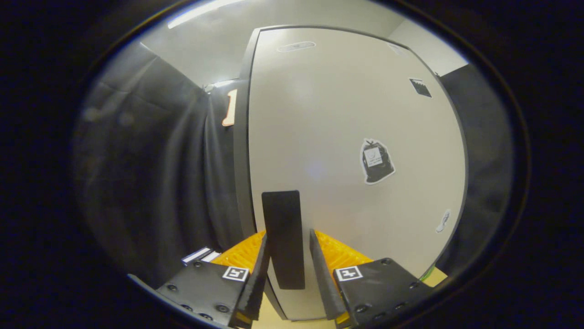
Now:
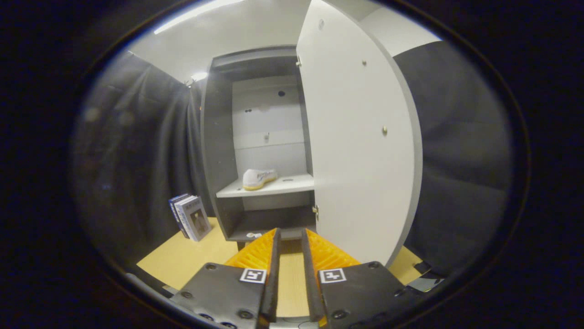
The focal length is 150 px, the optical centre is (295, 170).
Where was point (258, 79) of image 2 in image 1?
hidden
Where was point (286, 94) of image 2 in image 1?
hidden
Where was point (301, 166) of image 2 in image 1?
hidden
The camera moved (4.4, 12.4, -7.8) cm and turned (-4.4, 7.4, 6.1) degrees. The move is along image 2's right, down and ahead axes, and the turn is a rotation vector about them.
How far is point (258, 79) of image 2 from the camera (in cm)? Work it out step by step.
In image 1: hidden, so can't triangulate
Depth: about 64.9 cm
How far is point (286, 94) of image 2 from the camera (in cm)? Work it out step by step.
In image 1: hidden, so can't triangulate
Depth: about 67.4 cm
